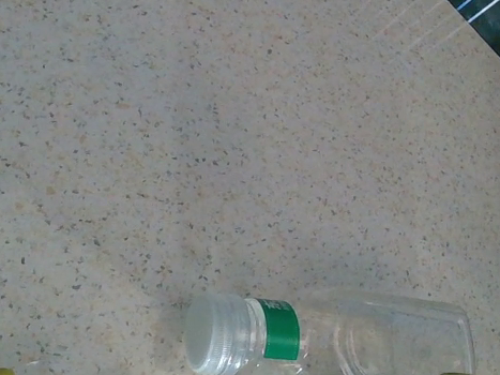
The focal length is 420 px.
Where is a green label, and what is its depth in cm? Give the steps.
Pixel: (281, 317)
Opposite edges: (276, 301), (283, 358)
Span in pixels = √((283 - 276)² + (358 - 301)²) = 57 px
Actual span ≈ 2.8 cm
Distance from the camera = focal length · actual span / span in pixels = 420 · 2.8 / 57 = 20.6 cm
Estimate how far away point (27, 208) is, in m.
0.212
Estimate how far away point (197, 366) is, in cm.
19.7
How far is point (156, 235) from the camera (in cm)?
23.8
